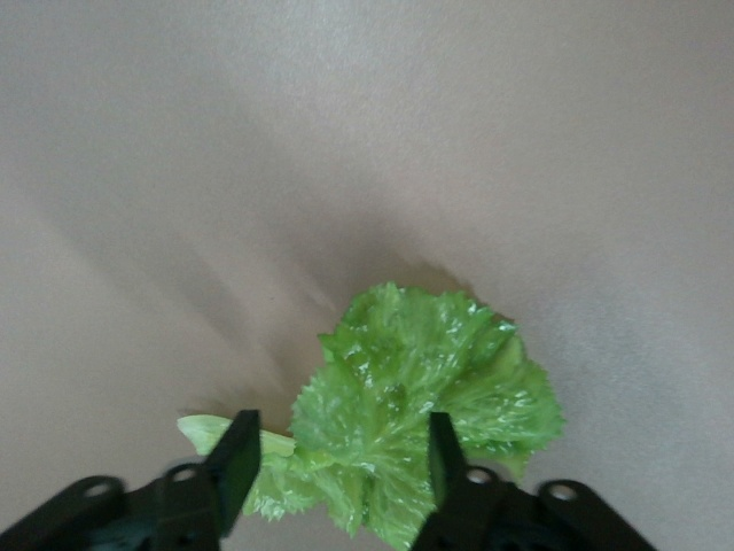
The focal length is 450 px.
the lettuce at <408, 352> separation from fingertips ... 4.6 centimetres
